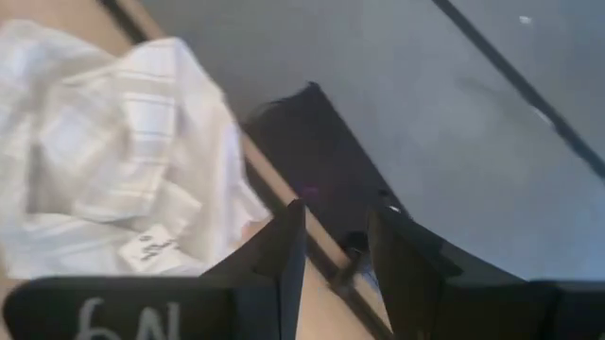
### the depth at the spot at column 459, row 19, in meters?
around 1.503 meters

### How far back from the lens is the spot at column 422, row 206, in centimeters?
around 133.9 centimeters

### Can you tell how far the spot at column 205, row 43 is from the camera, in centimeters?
around 132.0 centimeters

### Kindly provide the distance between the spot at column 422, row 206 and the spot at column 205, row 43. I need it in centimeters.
around 117.4 centimeters

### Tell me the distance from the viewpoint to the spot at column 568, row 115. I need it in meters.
around 1.489 meters

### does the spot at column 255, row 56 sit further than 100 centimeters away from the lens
yes

